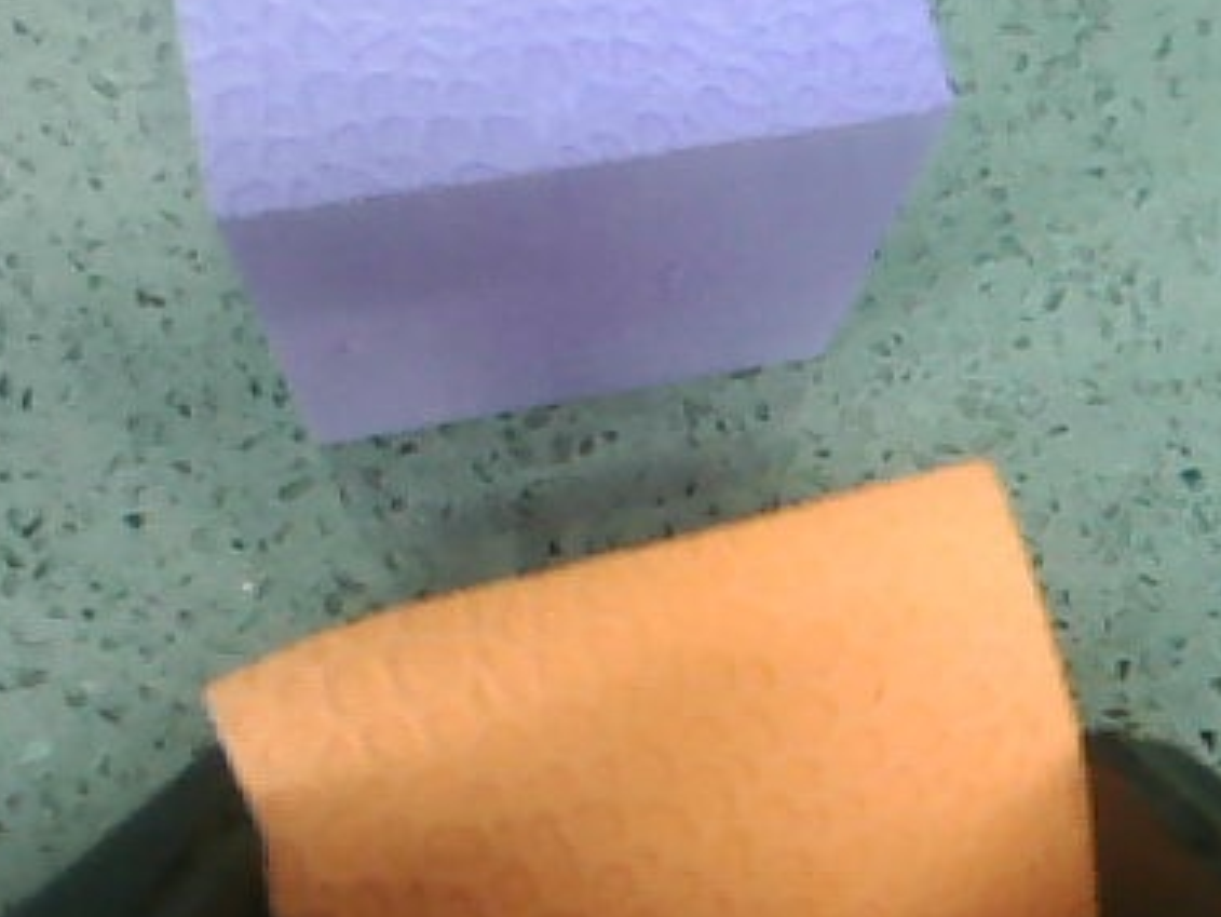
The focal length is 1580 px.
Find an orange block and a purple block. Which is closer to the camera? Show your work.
Orange block: pixel (678, 853), depth ≈ 10.6 cm
Purple block: pixel (565, 66), depth ≈ 12.9 cm
Comparison: 10.6 < 12.9
Closer to the camera: orange block
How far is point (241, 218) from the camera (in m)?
0.124
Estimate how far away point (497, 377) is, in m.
0.171
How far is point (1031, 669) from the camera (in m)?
0.112
